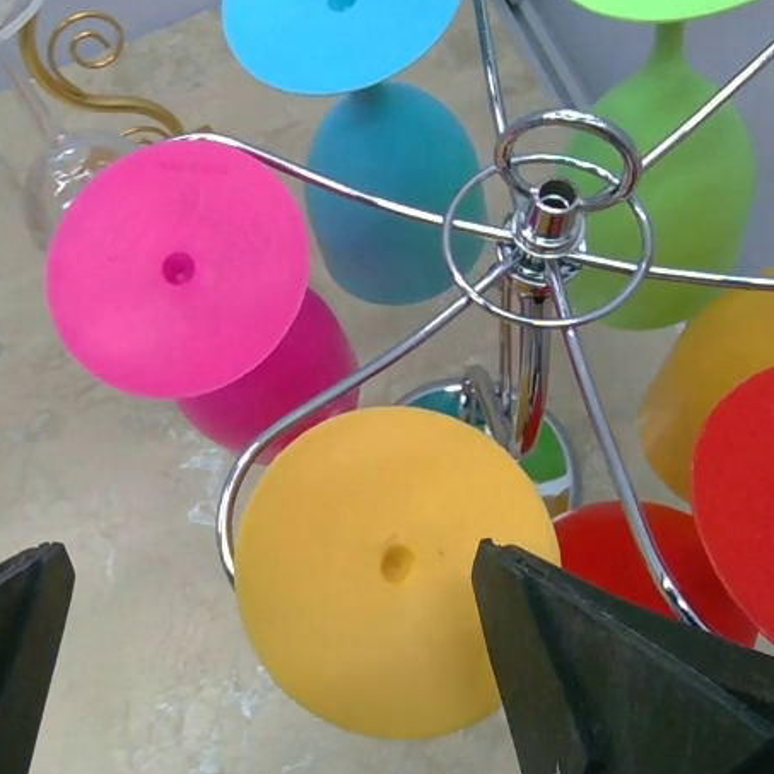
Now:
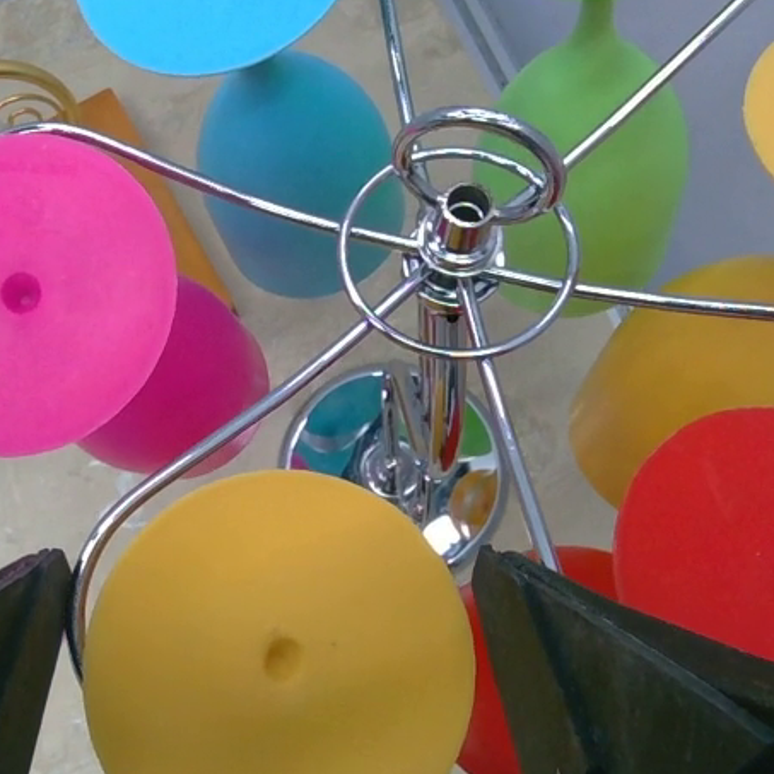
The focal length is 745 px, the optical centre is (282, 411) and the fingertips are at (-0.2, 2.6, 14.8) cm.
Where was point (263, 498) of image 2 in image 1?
[382, 428]
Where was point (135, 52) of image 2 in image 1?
[277, 76]
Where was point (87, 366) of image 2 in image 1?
[235, 325]
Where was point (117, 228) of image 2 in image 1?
[261, 216]
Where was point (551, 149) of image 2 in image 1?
[630, 143]
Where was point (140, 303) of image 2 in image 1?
[279, 276]
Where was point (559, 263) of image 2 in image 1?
[635, 250]
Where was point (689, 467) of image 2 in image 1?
[756, 407]
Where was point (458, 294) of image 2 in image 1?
[546, 276]
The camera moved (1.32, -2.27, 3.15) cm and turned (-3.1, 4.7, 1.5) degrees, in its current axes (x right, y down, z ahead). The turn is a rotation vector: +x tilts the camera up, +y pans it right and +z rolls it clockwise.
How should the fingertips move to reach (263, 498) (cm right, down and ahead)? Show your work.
Match in image 1: (382, 428)
Lens distortion: small
With the camera's turn undone = (382, 428) rotated by (3.1, -4.7, -1.5) degrees = (320, 386)
Parallax in y = 386 - 498 = -112 px
Pixels from centre = 386 - 411 = -25 px
Depth = (focal length × move down - pixels from centre × move ahead) / parallax = (745 × (-2.27) - (-25) × 3.15) / (-112) = (-1691.15 - (-78.75)) / (-112) = -1612.4 / (-112) = 14.4 cm
Right of the camera = (x - centre x) × depth / focal length = (263 - 282) × 14.4 / 745 = -0.4 cm
Down from the camera = (y - centre y) × depth / focal length = (498 - 411) × 14.4 / 745 = 1.7 cm
Offset = (right, down, depth) - fingertips = (-0.4, 1.7, 14.4) - (-0.2, 2.6, 14.8) = (-0.2, -0.9, -0.4) cm
Between the fingers? yes
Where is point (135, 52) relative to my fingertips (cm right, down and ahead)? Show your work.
Match in image 1: (277, 76)
Lens distortion: small
With the camera's turn undone = (277, 76) rotated by (3.1, -4.7, -1.5) degrees = (205, 26)
Parallax in x = 205 - 135 = 70 px
Pixels from centre = 205 - 282 = -77 px
Depth = (focal length × move right - pixels from centre × move ahead) / parallax = (745 × 1.32 - (-77) × 3.15) / 70 = (983.4 - (-242.55)) / 70 = 1225.95 / 70 = 17.5 cm
Right of the camera = (x - centre x) × depth / focal length = (135 - 282) × 17.5 / 745 = -3.5 cm
Down from the camera = (y - centre y) × depth / focal length = (52 - 411) × 17.5 / 745 = -8.4 cm
Offset = (right, down, depth) - fingertips = (-3.5, -8.4, 17.5) - (-0.2, 2.6, 14.8) = (-3.3, -11.0, 2.7) cm
Between the fingers? no
